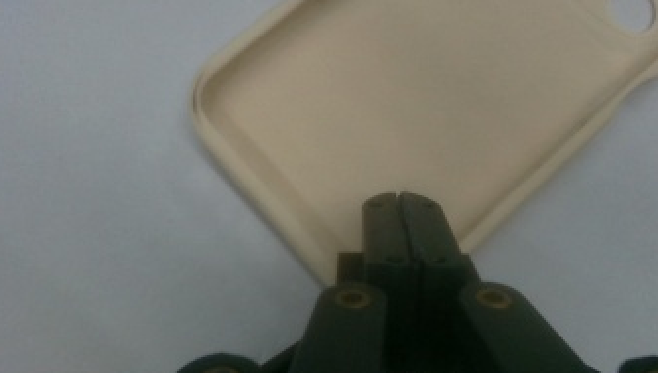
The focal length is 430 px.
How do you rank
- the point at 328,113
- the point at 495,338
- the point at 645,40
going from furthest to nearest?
the point at 645,40, the point at 328,113, the point at 495,338

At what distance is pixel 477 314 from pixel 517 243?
2.57 inches

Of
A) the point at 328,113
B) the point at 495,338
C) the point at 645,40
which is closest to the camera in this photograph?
the point at 495,338

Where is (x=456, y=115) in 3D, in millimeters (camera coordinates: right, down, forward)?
(36, -20, 120)

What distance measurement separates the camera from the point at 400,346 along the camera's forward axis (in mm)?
73

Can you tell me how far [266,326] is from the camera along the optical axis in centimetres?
11.6

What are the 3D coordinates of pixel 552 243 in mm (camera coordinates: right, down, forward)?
(65, 17, 120)

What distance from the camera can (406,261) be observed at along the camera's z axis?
73 millimetres

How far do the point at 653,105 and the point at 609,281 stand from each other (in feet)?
0.185

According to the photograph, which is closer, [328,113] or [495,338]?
[495,338]

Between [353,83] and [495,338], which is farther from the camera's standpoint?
[353,83]

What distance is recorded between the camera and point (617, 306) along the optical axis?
0.118m

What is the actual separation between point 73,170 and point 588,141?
0.146 metres

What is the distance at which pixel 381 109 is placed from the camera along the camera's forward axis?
0.109m

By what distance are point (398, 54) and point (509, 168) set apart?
4.7cm

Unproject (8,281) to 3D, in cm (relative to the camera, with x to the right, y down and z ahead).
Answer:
(-8.3, 2.5, 11.5)

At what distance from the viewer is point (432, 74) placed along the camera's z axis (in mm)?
126

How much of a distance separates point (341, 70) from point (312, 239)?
5.4cm

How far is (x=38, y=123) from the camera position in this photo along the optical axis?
12.0 cm

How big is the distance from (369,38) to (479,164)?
0.049 metres

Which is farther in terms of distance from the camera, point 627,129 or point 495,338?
point 627,129

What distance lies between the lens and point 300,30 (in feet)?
0.412

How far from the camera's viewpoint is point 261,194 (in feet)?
0.382
